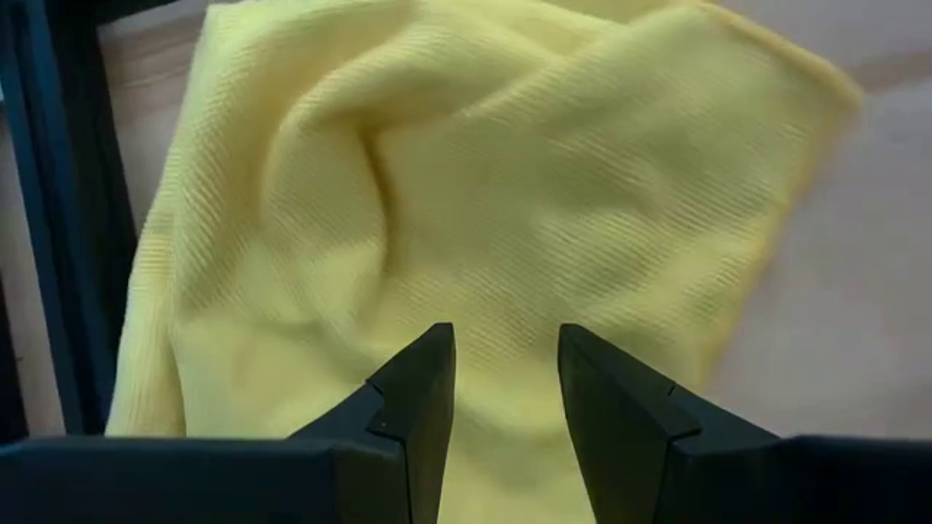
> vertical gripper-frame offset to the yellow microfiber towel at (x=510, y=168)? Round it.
up 4 cm
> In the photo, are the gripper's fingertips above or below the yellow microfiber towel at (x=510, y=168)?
below
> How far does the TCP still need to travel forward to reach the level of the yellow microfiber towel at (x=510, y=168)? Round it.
4 cm
